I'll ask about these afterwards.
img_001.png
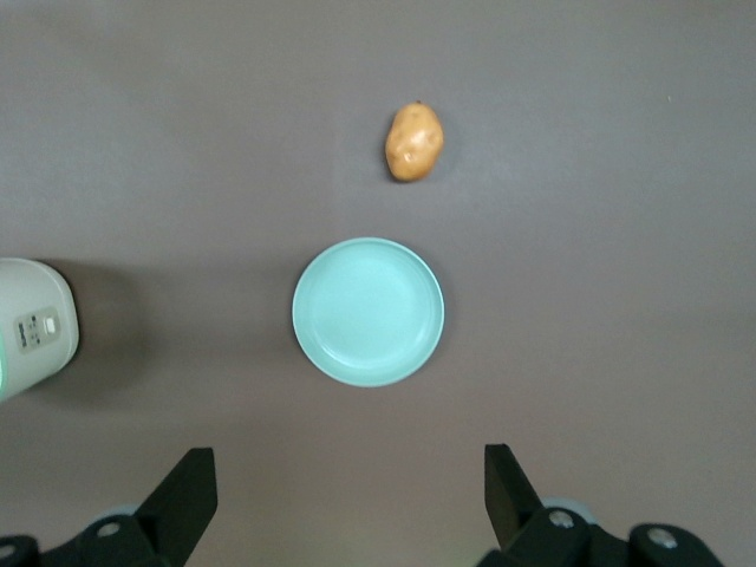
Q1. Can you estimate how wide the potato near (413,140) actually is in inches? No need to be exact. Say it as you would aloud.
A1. Three inches

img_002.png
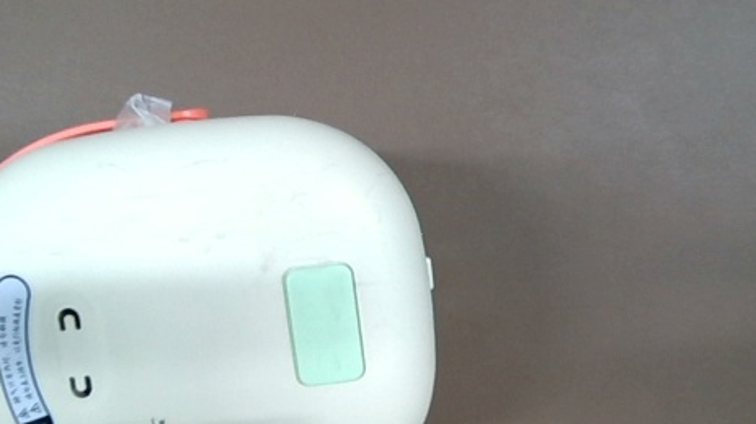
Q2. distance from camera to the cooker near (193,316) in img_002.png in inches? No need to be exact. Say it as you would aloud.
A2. Nine inches

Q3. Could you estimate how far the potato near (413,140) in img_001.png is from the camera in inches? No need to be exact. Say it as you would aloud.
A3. Twenty-one inches

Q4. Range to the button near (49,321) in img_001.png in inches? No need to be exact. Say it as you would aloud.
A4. Twenty-two inches

